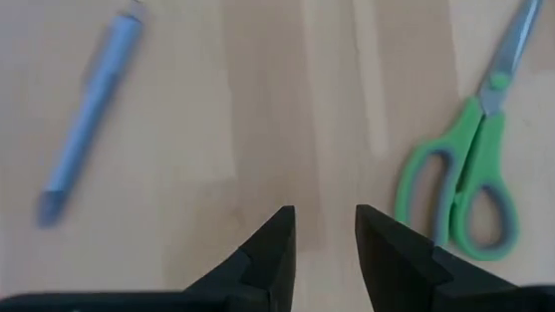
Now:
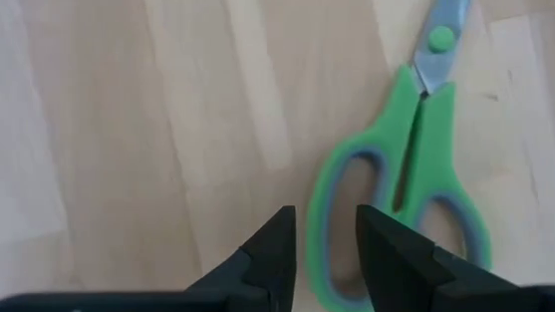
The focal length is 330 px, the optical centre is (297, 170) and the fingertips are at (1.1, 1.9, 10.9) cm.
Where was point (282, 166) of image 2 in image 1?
[383, 159]
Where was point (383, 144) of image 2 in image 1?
[453, 145]
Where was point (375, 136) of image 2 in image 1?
[448, 140]
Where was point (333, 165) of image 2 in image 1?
[418, 158]
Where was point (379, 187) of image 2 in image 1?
[448, 174]
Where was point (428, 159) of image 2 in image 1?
[483, 159]
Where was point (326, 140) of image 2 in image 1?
[413, 141]
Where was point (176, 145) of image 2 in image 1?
[315, 137]
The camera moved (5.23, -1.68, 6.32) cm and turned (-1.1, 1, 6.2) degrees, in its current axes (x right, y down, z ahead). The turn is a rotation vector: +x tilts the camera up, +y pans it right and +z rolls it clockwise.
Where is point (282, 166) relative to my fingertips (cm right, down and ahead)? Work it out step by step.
In image 1: (383, 159)
Lens distortion: small
Without the rotation = (383, 159) rotated by (1.1, -1, -6.2) degrees = (375, 144)
Shift in x = 375 − 282 = 93 px
Pixels from centre = 375 − 297 = 78 px
Depth = (focal length × move right − pixels from centre × move ahead) ÷ shift = (330 × 5.23 − 78 × 6.32) ÷ 93 = (1725.9 − 492.96) ÷ 93 = 1232.94 ÷ 93 = 13.3 cm
Right of the camera = (x − centre x) × depth ÷ focal length = (282 − 297) × 13.3 ÷ 330 = -0.6 cm
Down from the camera = (y − centre y) × depth ÷ focal length = (166 − 170) × 13.3 ÷ 330 = -0.2 cm
Offset = (right, down, depth) − fingertips = (-0.6, -0.2, 13.3) − (1.1, 1.9, 10.9) = (-1.7, -2.1, 2.4) cm
Between the fingers? no
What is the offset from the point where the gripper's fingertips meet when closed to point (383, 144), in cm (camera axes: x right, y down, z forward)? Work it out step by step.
In image 1: (453, 145)
Lens distortion: small
Without the rotation = (453, 145) rotated by (1.1, -1, -6.2) degrees = (442, 123)
Shift in x = 442 − 383 = 59 px
Pixels from centre = 442 − 297 = 145 px
Depth = (focal length × move right − pixels from centre × move ahead) ÷ shift = (330 × 5.23 − 145 × 6.32) ÷ 59 = (1725.9 − 916.4) ÷ 59 = 809.5 ÷ 59 = 13.7 cm
Right of the camera = (x − centre x) × depth ÷ focal length = (383 − 297) × 13.7 ÷ 330 = 3.6 cm
Down from the camera = (y − centre y) × depth ÷ focal length = (144 − 170) × 13.7 ÷ 330 = -1.1 cm
Offset = (right, down, depth) − fingertips = (3.6, -1.1, 13.7) − (1.1, 1.9, 10.9) = (2.5, -3.0, 2.8) cm
Between the fingers? no
